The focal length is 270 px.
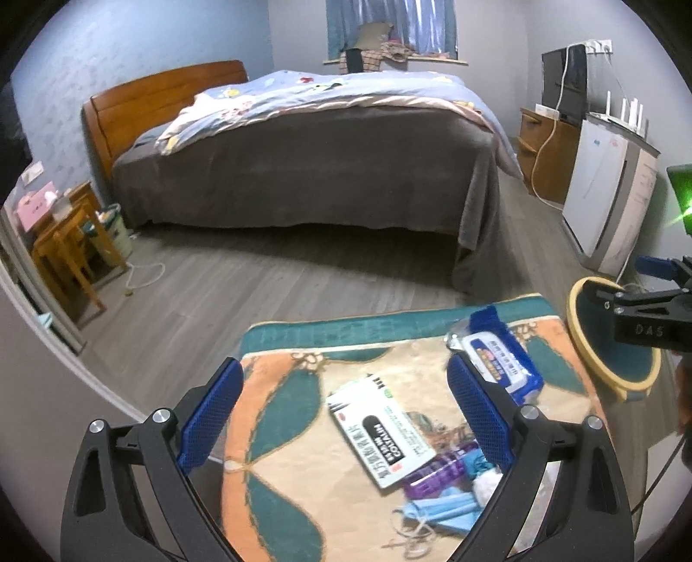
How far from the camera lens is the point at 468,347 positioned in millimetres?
301

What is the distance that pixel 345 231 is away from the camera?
1002 millimetres

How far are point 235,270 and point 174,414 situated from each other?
895 millimetres

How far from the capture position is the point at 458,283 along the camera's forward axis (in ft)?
2.414

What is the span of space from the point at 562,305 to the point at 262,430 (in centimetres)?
88.5

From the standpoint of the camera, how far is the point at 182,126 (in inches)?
32.71

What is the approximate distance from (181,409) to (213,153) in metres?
0.993

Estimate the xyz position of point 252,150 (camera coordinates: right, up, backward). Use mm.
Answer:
(-303, 437, -747)

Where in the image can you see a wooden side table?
(65,242)

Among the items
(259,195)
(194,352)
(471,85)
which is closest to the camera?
(194,352)

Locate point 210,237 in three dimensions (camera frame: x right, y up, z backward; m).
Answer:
(-0.614, 0.217, -1.079)

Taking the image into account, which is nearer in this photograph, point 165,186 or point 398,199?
point 398,199

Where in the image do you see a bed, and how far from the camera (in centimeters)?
(312, 151), 69.0 centimeters

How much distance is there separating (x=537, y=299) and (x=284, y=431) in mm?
444

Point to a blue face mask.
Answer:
(441, 515)

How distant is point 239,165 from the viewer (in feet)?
2.599

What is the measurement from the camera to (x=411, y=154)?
59.9 cm

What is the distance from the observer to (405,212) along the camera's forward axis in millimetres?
696

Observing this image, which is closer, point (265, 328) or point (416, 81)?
point (265, 328)

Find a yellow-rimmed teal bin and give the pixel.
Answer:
[610, 343]

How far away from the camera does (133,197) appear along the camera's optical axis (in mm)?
1115
